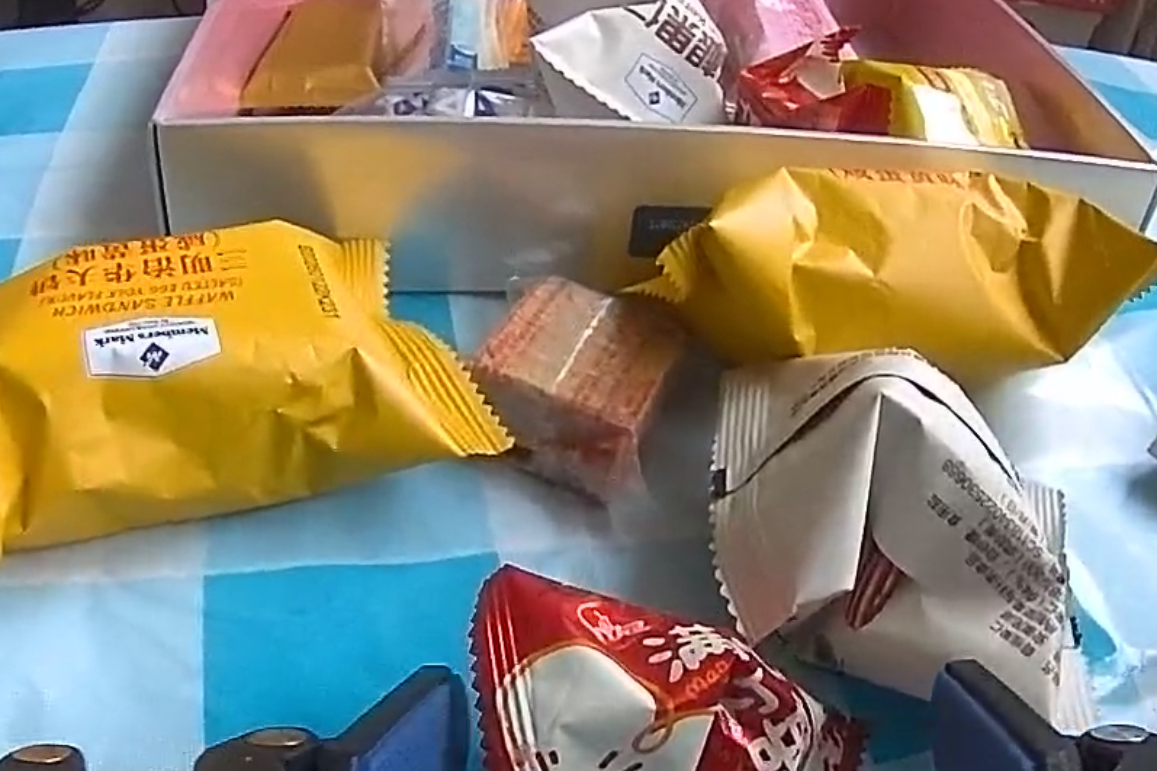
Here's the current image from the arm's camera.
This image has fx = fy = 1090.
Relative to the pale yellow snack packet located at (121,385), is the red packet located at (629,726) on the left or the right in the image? right
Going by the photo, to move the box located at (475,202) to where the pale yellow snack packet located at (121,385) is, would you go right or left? left
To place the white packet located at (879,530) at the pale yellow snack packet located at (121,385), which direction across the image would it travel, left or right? left
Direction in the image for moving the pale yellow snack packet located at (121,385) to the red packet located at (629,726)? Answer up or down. down
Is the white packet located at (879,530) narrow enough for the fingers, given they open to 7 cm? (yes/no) Yes.
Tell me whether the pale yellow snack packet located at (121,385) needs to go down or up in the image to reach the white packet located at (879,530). down
